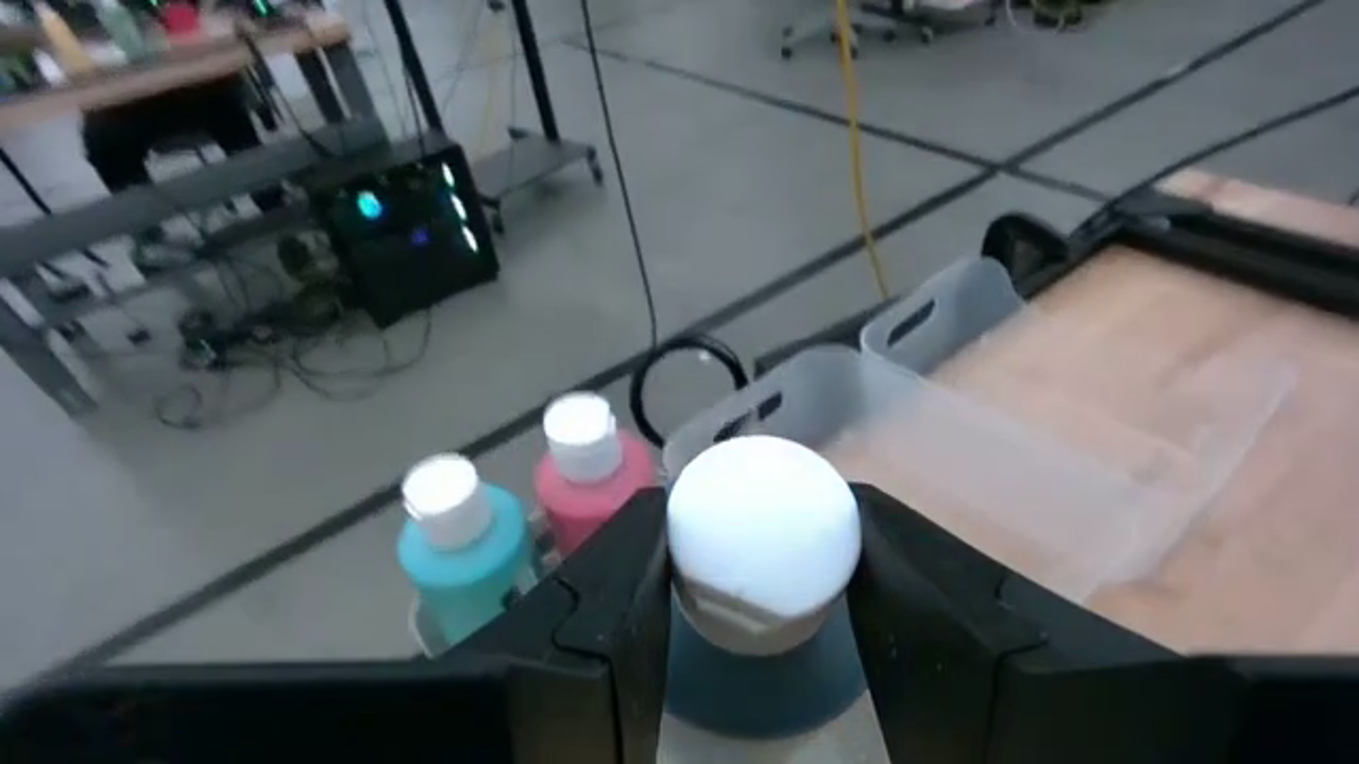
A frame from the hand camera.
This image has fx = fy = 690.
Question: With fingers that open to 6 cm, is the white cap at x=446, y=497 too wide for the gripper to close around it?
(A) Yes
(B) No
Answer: B

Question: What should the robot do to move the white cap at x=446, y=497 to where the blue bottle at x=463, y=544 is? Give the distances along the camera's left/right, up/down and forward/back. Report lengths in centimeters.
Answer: right 0.3 cm; down 1.9 cm; forward 0.9 cm

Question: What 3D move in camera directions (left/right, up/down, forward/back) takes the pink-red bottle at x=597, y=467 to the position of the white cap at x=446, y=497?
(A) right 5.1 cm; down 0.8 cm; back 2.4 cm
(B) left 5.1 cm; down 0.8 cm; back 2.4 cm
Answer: B

